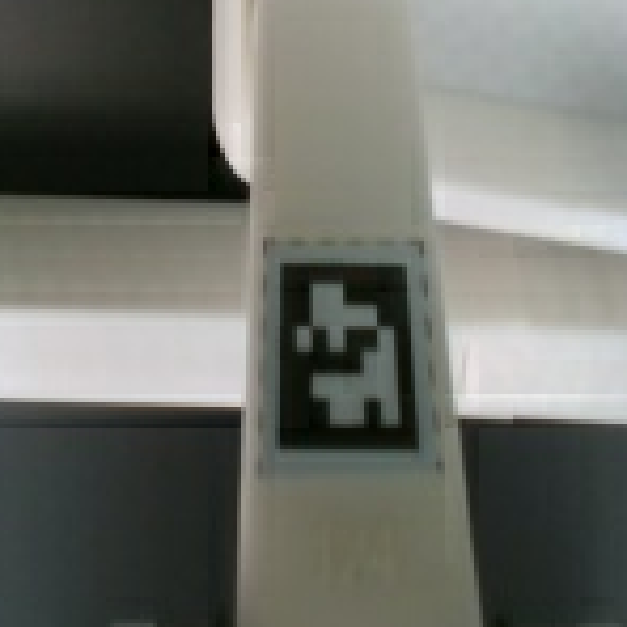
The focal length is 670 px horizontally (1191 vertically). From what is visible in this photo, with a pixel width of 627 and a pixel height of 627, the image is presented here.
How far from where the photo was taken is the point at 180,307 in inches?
7.32

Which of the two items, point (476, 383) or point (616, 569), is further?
point (616, 569)

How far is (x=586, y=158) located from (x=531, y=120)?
1.6 cm

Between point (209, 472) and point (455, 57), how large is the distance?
0.412ft

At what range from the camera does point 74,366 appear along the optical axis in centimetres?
19.1

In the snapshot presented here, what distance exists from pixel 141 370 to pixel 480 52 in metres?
0.11

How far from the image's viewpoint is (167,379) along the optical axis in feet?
0.63

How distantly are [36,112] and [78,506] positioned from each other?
0.10 meters

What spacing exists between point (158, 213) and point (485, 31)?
0.10 meters

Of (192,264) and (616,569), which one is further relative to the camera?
(616,569)

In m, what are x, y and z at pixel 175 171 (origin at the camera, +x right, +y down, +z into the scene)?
(-0.041, -0.024, 0.201)

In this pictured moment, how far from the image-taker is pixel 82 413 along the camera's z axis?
0.24 metres

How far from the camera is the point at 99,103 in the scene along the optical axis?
193 mm

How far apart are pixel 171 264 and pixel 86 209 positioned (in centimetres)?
3.1

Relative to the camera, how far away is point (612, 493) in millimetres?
250

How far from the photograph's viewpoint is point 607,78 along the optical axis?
0.18m

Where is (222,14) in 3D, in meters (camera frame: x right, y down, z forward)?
(-0.023, -0.042, 0.169)

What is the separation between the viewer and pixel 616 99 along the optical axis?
18.7 cm

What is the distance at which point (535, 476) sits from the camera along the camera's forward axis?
0.25 m

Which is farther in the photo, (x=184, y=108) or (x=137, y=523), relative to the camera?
(x=137, y=523)

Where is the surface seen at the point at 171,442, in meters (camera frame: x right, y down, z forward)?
(-0.052, 0.027, 0.244)
